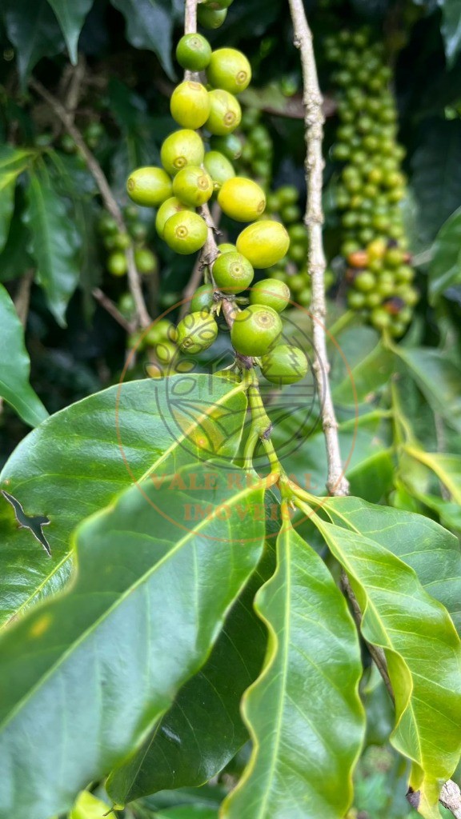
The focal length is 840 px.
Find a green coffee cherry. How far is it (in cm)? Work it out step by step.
Location: (263, 243)
Opposite edges: (238, 249), (288, 236)
Size in the image = √((288 − 238)² + (249 − 236)²) = 52 px
Actual size ≈ 1.5 cm
Distance = focal length × actual size ÷ size in the image = 840 × 1.5 ÷ 52 = 24.2 cm
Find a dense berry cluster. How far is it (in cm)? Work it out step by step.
Location: (235, 200)
Opposite edges: (199, 6), (245, 367)
Size in the image = √((245 − 199)² + (367 − 6)²) = 364 px
Actual size ≈ 11.1 cm
Distance = focal length × actual size ÷ size in the image = 840 × 11.1 ÷ 364 = 25.6 cm
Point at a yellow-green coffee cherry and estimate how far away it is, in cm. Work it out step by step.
Location: (255, 330)
Opposite edges: (236, 351), (274, 309)
Size in the image = √((274 − 236)² + (351 − 309)²) = 57 px
Actual size ≈ 1.6 cm
Distance = focal length × actual size ÷ size in the image = 840 × 1.6 ÷ 57 = 23.6 cm
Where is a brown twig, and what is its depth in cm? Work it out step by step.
Location: (103, 193)
Opposite edges: (32, 77), (150, 323)
Size in the image = √((150 − 32)² + (323 − 77)²) = 273 px
Actual size ≈ 12.2 cm
Distance = focal length × actual size ÷ size in the image = 840 × 12.2 ÷ 273 = 37.5 cm
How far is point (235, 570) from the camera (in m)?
0.209
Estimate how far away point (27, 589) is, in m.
0.226
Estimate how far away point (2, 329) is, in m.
0.256
